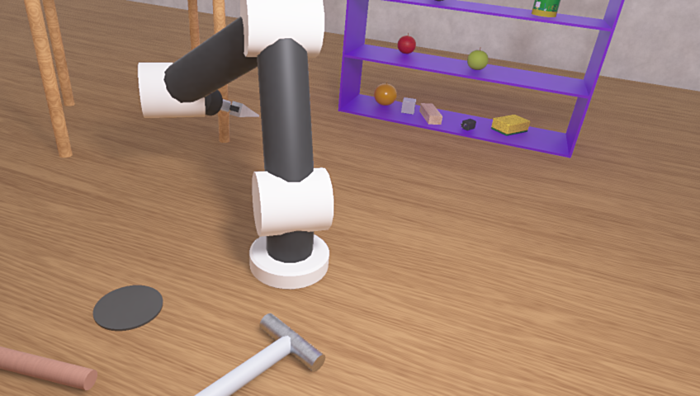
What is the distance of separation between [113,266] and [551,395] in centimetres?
71.3

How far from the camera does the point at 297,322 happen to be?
73.5cm

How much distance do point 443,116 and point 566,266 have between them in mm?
823

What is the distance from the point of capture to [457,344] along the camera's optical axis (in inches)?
28.48

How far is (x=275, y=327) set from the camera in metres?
0.687

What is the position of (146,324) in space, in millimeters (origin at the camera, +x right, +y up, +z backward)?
(-299, -186, -703)

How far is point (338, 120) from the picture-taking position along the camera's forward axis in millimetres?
1534

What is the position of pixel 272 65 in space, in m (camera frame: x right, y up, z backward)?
(-0.118, 0.203, -0.731)

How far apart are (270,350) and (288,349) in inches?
1.06

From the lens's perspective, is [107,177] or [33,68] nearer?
[107,177]

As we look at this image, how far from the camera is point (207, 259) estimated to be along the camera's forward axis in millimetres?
850

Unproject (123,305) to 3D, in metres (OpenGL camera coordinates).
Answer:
(-0.345, -0.164, -0.727)

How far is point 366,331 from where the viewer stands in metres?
0.731

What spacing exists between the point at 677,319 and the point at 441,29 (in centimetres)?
212.1

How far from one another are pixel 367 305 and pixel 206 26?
2337 millimetres

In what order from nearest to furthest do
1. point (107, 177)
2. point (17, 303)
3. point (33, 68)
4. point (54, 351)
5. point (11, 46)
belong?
point (54, 351) → point (17, 303) → point (107, 177) → point (33, 68) → point (11, 46)

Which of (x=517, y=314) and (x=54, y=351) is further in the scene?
(x=517, y=314)

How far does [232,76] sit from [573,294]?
71.8 centimetres

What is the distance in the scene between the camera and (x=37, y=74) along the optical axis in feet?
5.471

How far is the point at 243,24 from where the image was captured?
0.750 meters

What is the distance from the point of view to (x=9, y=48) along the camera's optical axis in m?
1.928

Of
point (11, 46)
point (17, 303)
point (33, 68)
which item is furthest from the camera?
point (11, 46)

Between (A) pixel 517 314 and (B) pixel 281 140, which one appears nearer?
(B) pixel 281 140
